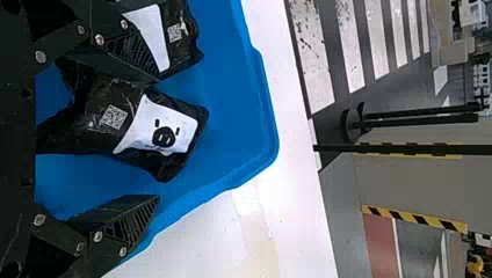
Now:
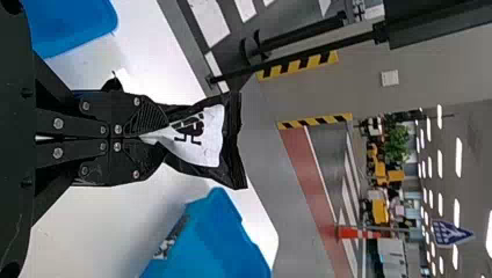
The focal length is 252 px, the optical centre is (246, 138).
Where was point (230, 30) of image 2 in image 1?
[335, 99]
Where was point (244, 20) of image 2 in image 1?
[351, 91]
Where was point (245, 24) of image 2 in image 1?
[351, 95]
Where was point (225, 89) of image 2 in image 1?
[316, 159]
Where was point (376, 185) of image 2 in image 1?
out of view
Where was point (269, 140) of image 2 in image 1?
[349, 223]
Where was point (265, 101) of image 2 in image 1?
[354, 178]
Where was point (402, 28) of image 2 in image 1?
out of view
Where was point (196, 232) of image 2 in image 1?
out of view
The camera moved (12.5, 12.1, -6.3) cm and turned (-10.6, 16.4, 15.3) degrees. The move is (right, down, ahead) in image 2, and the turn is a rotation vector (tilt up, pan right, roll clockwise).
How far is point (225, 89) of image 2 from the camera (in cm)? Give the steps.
In image 1: (316, 159)
Lens distortion: small
Without the rotation = (316, 159) rotated by (10.6, -16.4, -15.3) degrees = (240, 103)
Shift in x = 240 - 225 = 15 px
Pixels from centre = 240 - 246 = -6 px
Depth = (focal length * move right - pixels from centre * move ahead) / shift = (252 * 12.5 - (-6) * (-6.3)) / 15 = (3150 - 37.8) / 15 = 3112.2 / 15 = 207.5 cm
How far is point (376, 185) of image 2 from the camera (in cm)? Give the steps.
In image 1: out of view, so can't triangulate
Depth: about 918.3 cm
